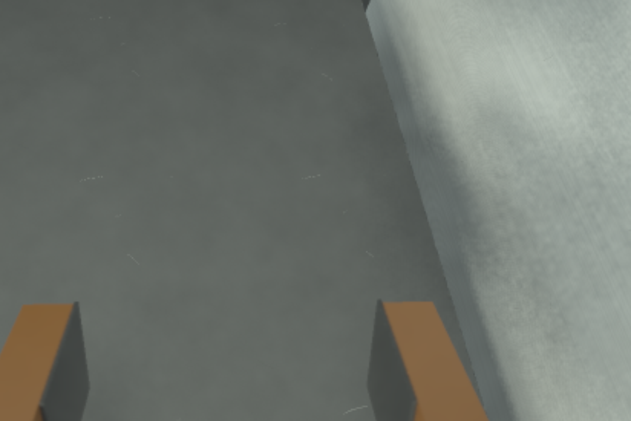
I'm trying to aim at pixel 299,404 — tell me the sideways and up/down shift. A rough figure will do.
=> Right 51 mm and down 273 mm
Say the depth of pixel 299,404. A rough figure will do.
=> 420 mm
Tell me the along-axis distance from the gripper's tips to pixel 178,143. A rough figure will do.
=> 409 mm
